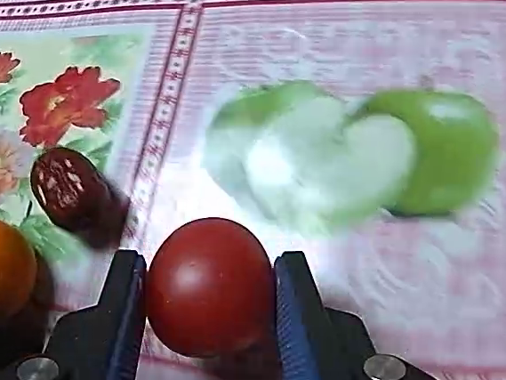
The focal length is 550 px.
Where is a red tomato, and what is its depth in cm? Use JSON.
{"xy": [208, 278], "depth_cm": 11.2}
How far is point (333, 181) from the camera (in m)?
0.15
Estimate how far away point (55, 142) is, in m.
0.19
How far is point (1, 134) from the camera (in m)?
0.20
